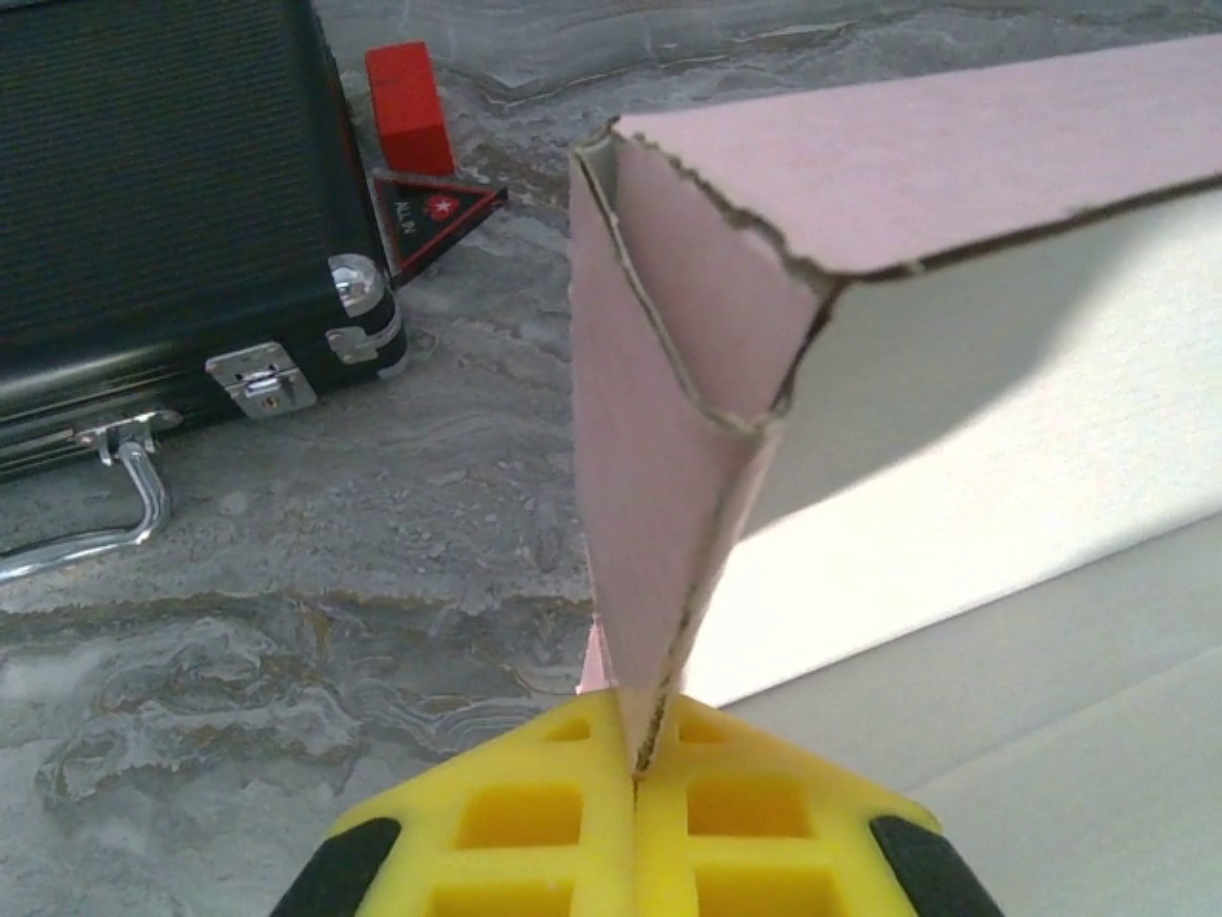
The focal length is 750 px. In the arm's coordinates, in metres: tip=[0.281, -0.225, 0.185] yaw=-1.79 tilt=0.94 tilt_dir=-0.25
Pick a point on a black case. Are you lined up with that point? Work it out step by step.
Black case: at (153, 191)
Where the gripper would land, going straight down: (630, 741)
Offset right in the picture ≈ -0.169 m
Offset up in the picture ≈ 0.200 m
Picture right, in the arm's axes = (cos(yaw), sin(yaw)) = (cos(-1.79), sin(-1.79)) = (-0.217, -0.976)
Picture up, in the arm's axes = (-sin(yaw), cos(yaw)) = (0.976, -0.217)
Move = offset right × picture right + offset up × picture up = -0.169 × (-0.217, -0.976) + 0.200 × (0.976, -0.217) = (0.232, 0.122) m
Goal = tip + move = (0.281, -0.225) + (0.232, 0.122) = (0.513, -0.103) m
Length of the move = √(0.232² + 0.122²) = 0.262 m
Lined up (within 0.02 m)? 0.262 ≥ 0.02, so no
